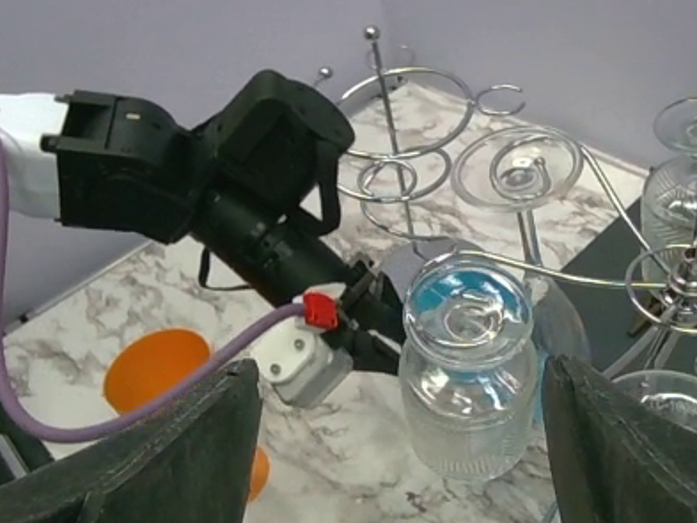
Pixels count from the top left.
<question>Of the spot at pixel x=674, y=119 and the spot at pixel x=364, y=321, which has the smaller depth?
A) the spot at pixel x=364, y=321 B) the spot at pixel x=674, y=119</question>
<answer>B</answer>
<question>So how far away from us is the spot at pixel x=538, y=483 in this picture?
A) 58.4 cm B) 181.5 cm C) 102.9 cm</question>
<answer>A</answer>
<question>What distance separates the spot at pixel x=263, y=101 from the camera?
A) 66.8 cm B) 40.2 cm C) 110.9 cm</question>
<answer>B</answer>
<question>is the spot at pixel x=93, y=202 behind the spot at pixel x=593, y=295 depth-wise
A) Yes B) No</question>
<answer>B</answer>
